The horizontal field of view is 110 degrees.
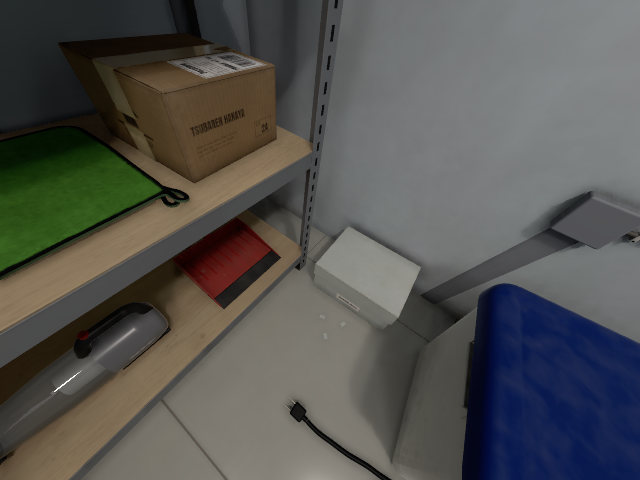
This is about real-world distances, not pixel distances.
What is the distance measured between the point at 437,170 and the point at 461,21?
10.99 inches

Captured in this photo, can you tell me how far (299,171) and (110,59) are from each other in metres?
0.33

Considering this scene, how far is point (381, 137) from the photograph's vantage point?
0.61 m

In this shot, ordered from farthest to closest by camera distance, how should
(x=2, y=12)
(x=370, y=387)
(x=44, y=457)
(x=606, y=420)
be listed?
(x=370, y=387), (x=44, y=457), (x=2, y=12), (x=606, y=420)

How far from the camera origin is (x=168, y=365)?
550 millimetres

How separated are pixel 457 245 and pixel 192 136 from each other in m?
0.70

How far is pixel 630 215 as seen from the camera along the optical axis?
0.40m

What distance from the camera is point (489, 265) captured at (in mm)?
639

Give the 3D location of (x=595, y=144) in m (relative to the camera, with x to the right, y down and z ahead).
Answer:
(0.485, -0.168, 0.397)

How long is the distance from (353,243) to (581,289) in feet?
1.92

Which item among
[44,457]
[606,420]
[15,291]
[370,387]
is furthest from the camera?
[370,387]

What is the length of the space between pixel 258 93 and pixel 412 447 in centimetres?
79.1

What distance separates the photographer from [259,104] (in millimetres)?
420

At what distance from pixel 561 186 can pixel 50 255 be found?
0.84 meters

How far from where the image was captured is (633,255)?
0.45 meters

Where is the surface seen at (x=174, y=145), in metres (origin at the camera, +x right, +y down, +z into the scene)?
(-0.219, -0.142, 0.339)

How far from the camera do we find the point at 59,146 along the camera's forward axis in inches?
15.37

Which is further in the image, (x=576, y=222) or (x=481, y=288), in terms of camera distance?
(x=481, y=288)

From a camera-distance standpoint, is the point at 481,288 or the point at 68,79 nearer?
the point at 68,79

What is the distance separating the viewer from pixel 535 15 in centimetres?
35.7

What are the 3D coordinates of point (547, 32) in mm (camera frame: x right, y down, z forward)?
(363, -331, 360)

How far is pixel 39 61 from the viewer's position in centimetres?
40.2

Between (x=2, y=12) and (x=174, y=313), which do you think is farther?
(x=174, y=313)
